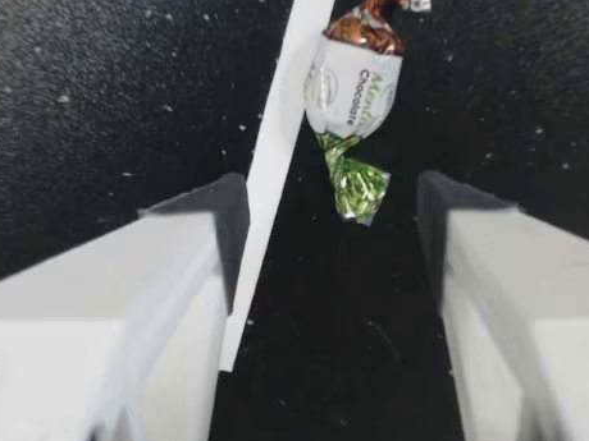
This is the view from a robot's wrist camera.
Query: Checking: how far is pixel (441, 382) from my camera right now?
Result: Estimated at 21.4cm.
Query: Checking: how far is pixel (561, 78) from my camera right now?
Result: Estimated at 20.1cm.
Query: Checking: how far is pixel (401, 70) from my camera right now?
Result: Estimated at 19.7cm.
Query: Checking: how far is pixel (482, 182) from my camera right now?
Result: Estimated at 20.3cm.
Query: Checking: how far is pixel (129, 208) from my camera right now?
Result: Estimated at 19.5cm.
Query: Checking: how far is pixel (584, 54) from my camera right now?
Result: Estimated at 20.0cm.
